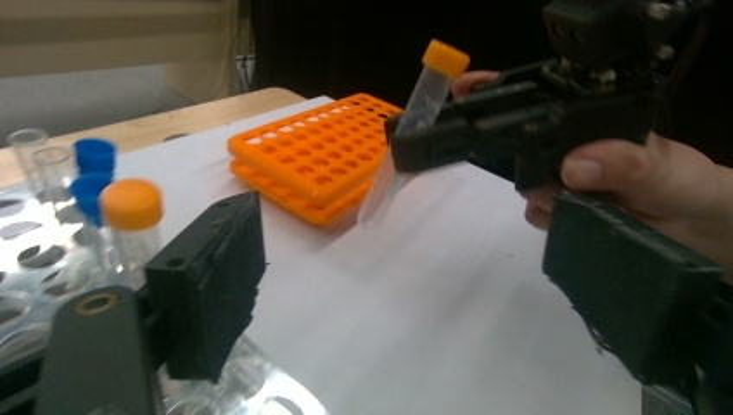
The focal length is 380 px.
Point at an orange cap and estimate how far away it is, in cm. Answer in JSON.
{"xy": [130, 201], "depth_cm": 14.3}
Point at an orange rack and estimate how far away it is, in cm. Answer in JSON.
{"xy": [306, 159], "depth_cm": 35.5}
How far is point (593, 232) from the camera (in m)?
0.081
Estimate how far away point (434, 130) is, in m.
0.188
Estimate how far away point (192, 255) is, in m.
0.071
